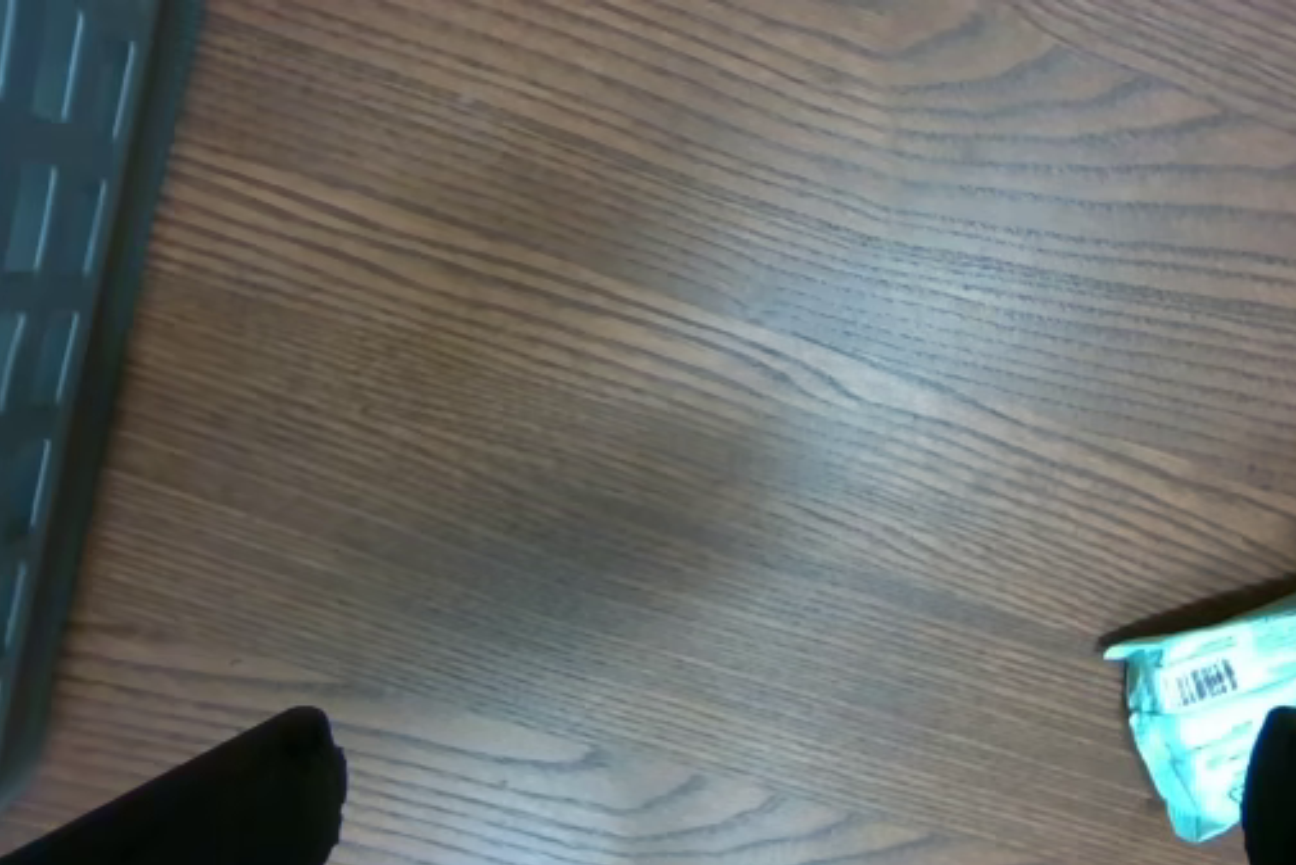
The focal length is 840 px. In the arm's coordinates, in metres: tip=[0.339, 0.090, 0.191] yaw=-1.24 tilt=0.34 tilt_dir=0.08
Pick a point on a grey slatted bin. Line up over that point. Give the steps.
Grey slatted bin: pixel (57, 73)
Where the gripper would land: (701, 491)
Offset right in the image ≈ -0.149 m
Offset up in the image ≈ 0.110 m
Image right, in the arm's axes = (cos(yaw), sin(yaw)) = (cos(-1.24), sin(-1.24)) = (0.325, -0.946)
Image up, in the arm's axes = (-sin(yaw), cos(yaw)) = (0.946, 0.325)
Move = offset right * image right + offset up * image up = -0.149 * (0.325, -0.946) + 0.110 * (0.946, 0.325) = (0.056, 0.177) m
Target = tip + move = (0.339, 0.090) + (0.056, 0.177) = (0.395, 0.267) m
Length of the move = sqrt(0.056^2 + 0.177^2) = 0.186 m
Lined up before the move (within 0.02 m)? 0.186 >= 0.02, so no
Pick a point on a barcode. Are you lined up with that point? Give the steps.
Barcode: pixel (1207, 681)
Where the gripper would land: (701, 491)
Offset right in the image ≈ 0.182 m
Offset up in the image ≈ -0.068 m
Image right, in the arm's axes = (cos(yaw), sin(yaw)) = (cos(-1.24), sin(-1.24)) = (0.325, -0.946)
Image up, in the arm's axes = (-sin(yaw), cos(yaw)) = (0.946, 0.325)
Move = offset right * image right + offset up * image up = 0.182 * (0.325, -0.946) + (-0.068) * (0.946, 0.325) = (-0.005, -0.194) m
Target = tip + move = (0.339, 0.090) + (-0.005, -0.194) = (0.334, -0.104) m
Length of the move = sqrt((-0.005)^2 + (-0.194)^2) = 0.194 m
Lined up (within 0.02 m)? 0.194 >= 0.02, so no
